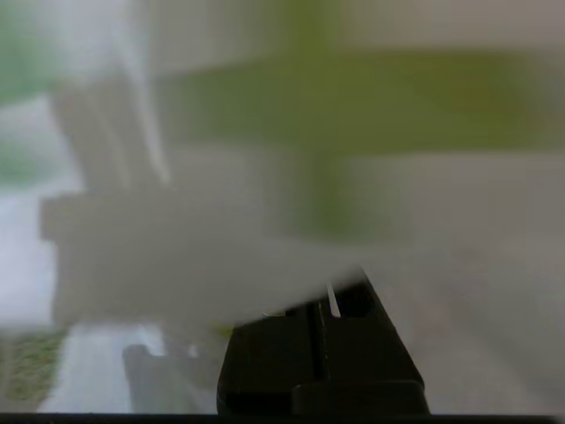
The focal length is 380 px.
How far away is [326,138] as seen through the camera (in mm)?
172

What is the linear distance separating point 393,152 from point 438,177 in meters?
0.022

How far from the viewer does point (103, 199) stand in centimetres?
17.5

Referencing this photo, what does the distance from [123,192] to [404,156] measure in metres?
0.129

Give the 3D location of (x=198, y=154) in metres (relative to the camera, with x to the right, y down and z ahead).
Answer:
(-0.039, -0.027, 0.177)

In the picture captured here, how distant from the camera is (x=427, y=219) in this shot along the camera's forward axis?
0.540 ft

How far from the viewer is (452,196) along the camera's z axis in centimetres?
16.8

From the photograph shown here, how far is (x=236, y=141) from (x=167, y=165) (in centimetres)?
3.5

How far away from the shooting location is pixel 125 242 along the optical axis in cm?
16.8

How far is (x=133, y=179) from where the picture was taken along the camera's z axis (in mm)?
178

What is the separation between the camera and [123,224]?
0.174 metres

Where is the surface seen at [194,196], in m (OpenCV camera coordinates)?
(-0.041, -0.007, 0.176)

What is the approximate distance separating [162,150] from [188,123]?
0.018 meters

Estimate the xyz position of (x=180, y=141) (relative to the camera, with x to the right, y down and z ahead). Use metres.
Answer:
(-0.048, -0.033, 0.177)

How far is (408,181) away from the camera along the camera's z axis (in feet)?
0.559

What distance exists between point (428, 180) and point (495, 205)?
2.8 centimetres

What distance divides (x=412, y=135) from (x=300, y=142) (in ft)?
0.160

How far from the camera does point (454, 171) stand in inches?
6.56
